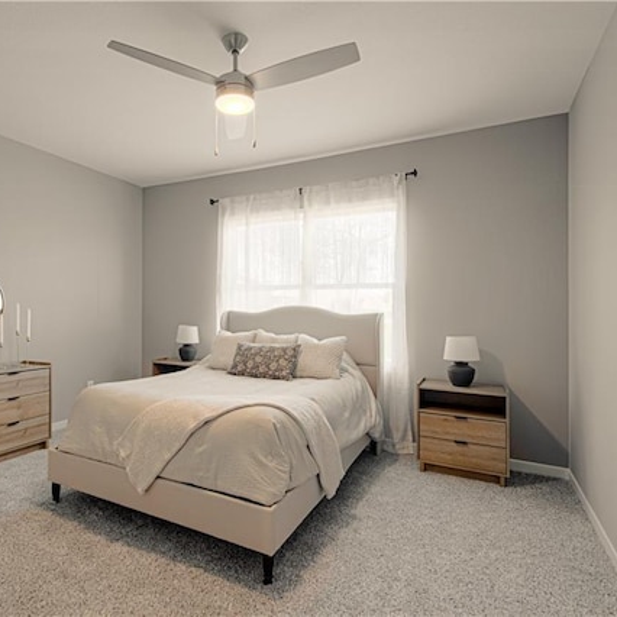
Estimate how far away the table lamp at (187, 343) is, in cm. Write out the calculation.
Edges: (187, 324), (187, 362)
Actual span ≈ 38.8 cm
Apparent span = 362 − 324 = 38 px
Focal length ≈ 490 px
Depth = focal length × actual span ÷ apparent span = 490 × 38.8 ÷ 38 = 500.3 cm
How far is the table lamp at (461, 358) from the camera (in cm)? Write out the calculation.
Edges: (462, 335), (462, 387)
Actual span ≈ 38.9 cm
Apparent span = 387 − 335 = 52 px
Depth = focal length × actual span ÷ apparent span = 490 × 38.9 ÷ 52 = 366.6 cm
